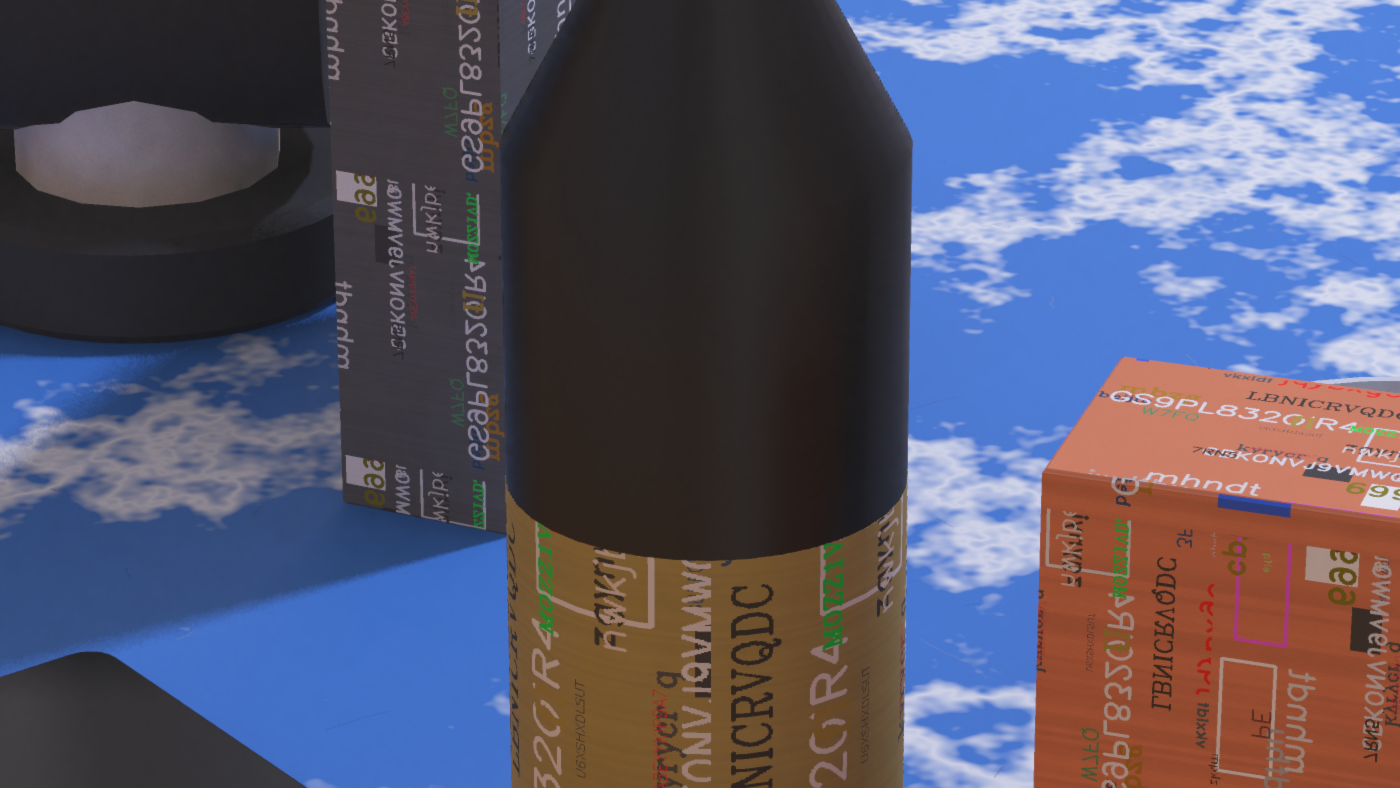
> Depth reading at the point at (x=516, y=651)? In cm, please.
111.7 centimeters
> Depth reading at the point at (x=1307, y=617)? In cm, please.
97.6 centimeters
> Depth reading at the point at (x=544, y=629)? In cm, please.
110.1 centimeters
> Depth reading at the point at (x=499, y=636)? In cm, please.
138.8 centimeters
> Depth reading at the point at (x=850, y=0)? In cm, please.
186.1 centimeters
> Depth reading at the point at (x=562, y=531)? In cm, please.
108.6 centimeters
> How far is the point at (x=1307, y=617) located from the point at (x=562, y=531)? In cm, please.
18.3 centimeters
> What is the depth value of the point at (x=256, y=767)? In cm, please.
130.2 centimeters
